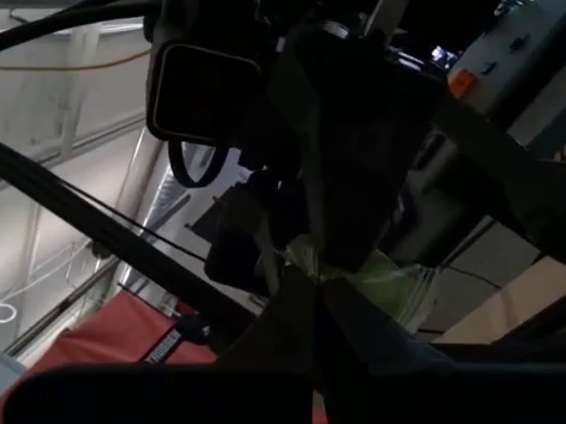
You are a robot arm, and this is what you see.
**What's the camera's distance to the surface at 124,346? [cm]**
222

**How far is the surface at 429,234 away from the surface at 500,43? [cm]**
49

**What's the z-distance of the surface at 301,97 from the camera? [cm]**
14

